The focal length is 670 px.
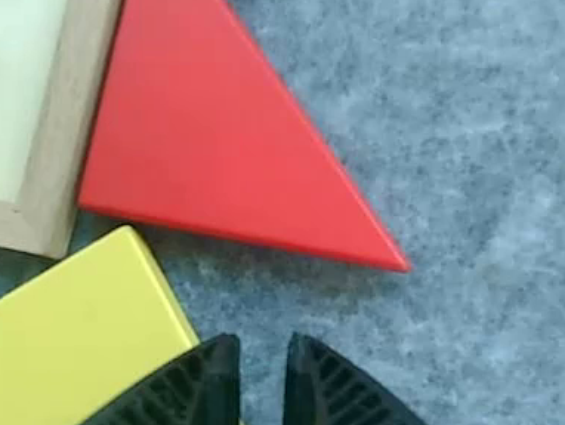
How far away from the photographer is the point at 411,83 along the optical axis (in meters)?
0.139

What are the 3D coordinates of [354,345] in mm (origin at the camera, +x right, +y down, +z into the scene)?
(14, 26, 132)

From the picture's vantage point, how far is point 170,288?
137 mm

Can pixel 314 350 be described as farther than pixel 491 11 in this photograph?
No

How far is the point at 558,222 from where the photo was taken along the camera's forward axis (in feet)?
0.431

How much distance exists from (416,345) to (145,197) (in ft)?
0.200

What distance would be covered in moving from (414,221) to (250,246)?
0.111 ft

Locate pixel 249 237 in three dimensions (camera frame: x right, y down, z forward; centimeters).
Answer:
(-0.6, 0.5, 12.9)

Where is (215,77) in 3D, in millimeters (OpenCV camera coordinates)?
(-14, -27, 135)

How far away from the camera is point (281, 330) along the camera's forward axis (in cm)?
13.4

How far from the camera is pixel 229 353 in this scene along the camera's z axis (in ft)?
0.371

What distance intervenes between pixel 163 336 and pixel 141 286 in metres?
0.011

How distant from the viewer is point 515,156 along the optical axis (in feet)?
0.440

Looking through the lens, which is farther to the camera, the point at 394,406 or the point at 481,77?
the point at 481,77

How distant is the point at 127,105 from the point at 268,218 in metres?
0.038

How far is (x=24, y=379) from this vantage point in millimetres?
128

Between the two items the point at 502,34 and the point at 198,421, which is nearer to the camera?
the point at 198,421

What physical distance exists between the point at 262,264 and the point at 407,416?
1.87 inches

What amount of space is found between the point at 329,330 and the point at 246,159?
3.8 cm

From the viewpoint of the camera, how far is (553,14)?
13.8 centimetres

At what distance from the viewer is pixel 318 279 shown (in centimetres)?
13.4
